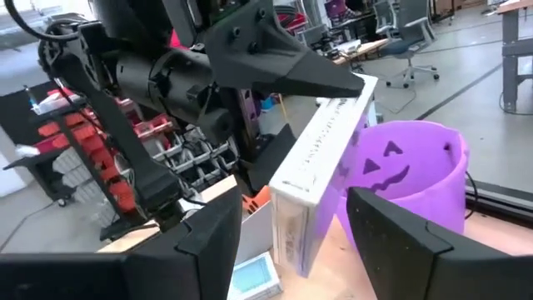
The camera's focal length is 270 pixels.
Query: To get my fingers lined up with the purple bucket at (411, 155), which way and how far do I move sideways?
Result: right: 20.5 centimetres
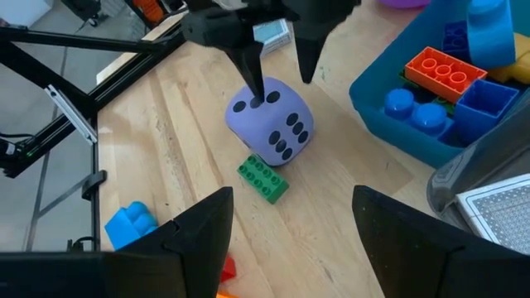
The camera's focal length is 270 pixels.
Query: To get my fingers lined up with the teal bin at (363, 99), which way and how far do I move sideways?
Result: right: 9.4 centimetres
